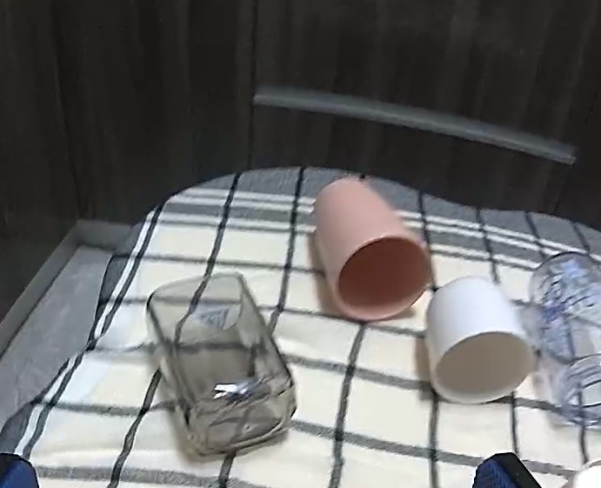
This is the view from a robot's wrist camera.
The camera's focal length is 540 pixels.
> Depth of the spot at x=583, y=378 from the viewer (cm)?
30.4
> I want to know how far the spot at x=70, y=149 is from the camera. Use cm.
102.4
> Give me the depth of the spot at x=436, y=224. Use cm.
50.9
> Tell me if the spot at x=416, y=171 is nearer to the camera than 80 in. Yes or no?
Yes.
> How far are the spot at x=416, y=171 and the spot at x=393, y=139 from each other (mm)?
75
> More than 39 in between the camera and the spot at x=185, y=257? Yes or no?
No.
